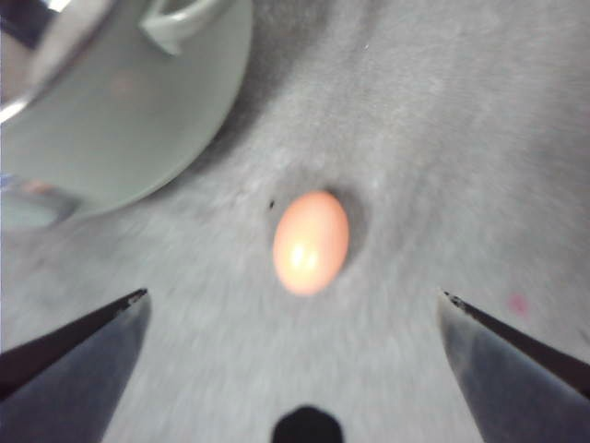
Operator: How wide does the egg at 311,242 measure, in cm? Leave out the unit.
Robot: 4.3
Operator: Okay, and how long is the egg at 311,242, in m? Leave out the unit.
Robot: 0.061
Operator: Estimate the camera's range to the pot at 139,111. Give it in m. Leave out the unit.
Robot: 0.204
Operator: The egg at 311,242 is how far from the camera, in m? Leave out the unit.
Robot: 0.230
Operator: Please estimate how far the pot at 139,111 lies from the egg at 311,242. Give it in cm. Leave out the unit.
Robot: 11.0
